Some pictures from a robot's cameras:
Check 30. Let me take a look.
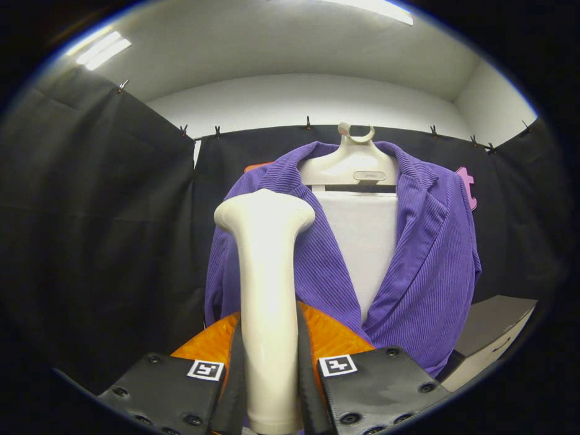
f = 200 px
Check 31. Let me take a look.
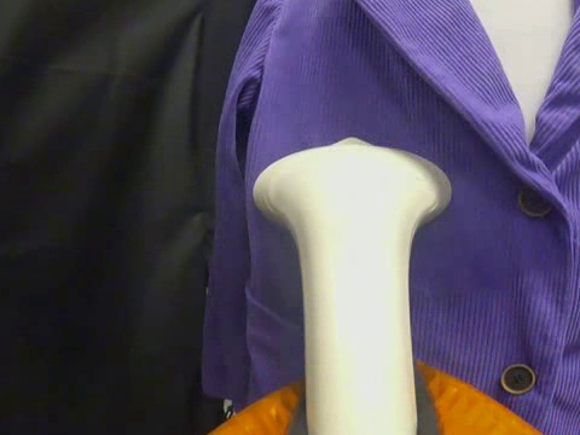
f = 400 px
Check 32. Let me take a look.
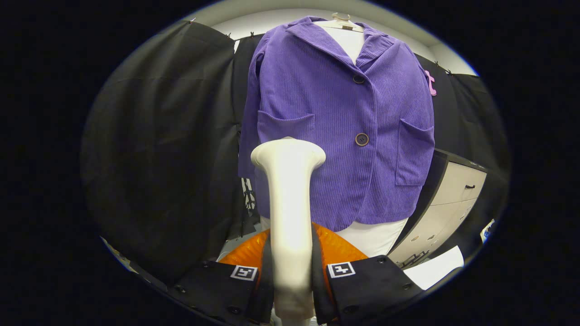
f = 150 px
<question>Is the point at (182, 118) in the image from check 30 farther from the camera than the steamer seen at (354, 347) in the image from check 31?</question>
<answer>Yes</answer>
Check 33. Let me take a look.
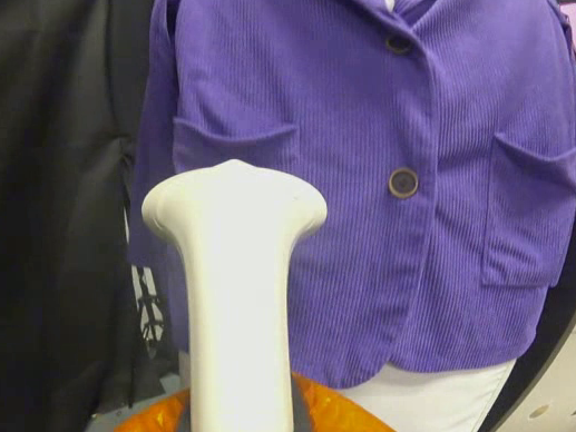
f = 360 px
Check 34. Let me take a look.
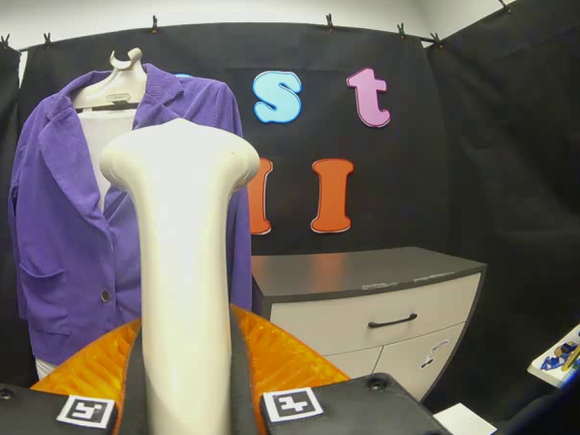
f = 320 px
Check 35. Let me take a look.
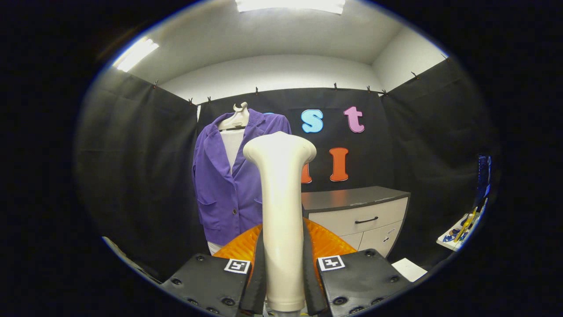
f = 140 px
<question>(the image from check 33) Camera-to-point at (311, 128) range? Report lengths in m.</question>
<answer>~0.278 m</answer>
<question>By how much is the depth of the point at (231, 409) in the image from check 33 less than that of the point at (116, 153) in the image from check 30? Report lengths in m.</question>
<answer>0.420 m</answer>
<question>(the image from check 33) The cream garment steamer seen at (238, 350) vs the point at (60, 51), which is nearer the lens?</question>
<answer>The cream garment steamer seen at (238, 350)</answer>
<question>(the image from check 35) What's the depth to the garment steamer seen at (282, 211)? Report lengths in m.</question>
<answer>~0.112 m</answer>
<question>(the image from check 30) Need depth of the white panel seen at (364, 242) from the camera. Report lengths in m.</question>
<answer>~0.237 m</answer>
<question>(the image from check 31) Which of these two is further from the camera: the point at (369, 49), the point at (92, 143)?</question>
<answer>The point at (92, 143)</answer>
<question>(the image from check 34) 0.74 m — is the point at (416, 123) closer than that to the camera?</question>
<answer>No</answer>
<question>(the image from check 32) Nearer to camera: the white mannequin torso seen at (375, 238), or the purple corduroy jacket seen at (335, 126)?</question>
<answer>The purple corduroy jacket</answer>
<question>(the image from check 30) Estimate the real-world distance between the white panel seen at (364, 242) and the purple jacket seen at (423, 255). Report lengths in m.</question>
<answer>~0.082 m</answer>
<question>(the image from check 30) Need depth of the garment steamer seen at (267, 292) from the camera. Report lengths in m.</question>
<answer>~0.106 m</answer>
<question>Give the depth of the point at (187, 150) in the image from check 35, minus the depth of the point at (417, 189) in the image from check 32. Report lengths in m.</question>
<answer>0.858 m</answer>
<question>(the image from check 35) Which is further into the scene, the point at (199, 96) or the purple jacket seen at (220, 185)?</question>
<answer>The point at (199, 96)</answer>
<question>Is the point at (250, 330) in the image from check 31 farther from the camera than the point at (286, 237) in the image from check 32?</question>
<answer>Yes</answer>
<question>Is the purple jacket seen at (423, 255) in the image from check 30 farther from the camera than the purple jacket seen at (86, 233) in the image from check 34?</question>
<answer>No</answer>
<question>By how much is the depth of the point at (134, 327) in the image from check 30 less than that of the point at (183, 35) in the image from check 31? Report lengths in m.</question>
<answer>0.466 m</answer>
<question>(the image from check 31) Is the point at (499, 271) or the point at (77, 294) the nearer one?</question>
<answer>The point at (499, 271)</answer>
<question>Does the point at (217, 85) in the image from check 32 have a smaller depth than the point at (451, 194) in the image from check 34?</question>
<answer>Yes</answer>
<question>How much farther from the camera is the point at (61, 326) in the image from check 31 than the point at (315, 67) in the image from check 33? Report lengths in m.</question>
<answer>0.420 m</answer>
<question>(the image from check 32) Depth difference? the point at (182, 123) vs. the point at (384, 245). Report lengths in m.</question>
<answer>~0.269 m</answer>
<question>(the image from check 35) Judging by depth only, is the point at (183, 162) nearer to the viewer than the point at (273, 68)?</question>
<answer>Yes</answer>
